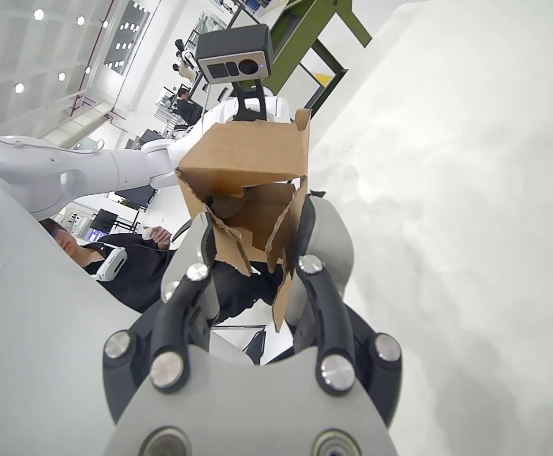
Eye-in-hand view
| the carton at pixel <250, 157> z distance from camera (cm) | 15 |
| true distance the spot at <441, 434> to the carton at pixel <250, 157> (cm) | 34 |
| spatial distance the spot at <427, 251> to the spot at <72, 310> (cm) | 45 |
